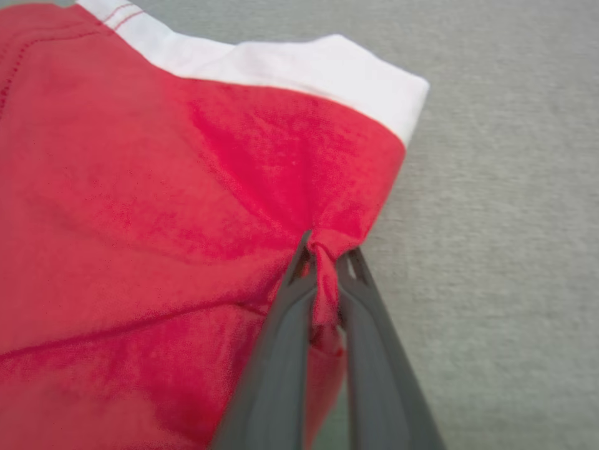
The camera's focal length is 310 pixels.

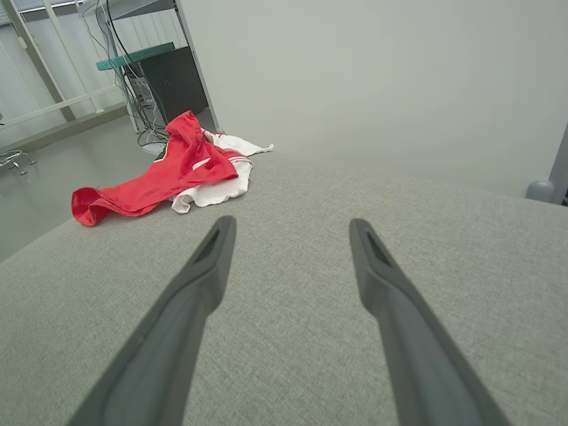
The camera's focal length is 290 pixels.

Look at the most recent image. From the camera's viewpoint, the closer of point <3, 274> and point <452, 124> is point <3, 274>.
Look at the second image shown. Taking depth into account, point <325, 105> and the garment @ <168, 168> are 18 inches apart.
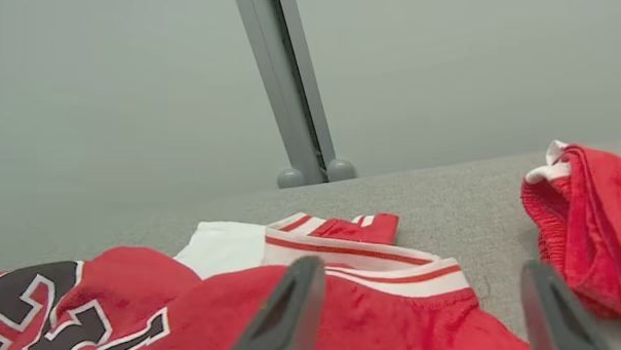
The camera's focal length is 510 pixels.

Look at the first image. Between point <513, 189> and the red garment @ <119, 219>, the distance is 6 inches.
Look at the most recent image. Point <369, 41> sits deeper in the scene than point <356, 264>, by 15 inches.
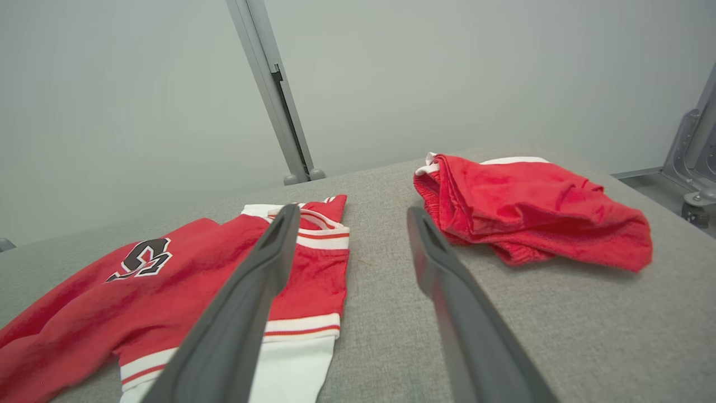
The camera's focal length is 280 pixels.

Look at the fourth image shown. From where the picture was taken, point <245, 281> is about 3 inches away.
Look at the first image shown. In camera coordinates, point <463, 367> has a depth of 4 inches.
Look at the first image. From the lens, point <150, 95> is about 6 inches away.
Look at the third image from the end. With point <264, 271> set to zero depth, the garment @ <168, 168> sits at 7 inches.
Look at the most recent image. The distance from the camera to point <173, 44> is 21 inches.
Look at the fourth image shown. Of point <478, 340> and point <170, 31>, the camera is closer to point <478, 340>.
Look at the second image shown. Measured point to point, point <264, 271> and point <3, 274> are 14 inches apart.
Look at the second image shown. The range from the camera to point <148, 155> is 78 inches.
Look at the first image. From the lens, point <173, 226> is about 5 inches away.
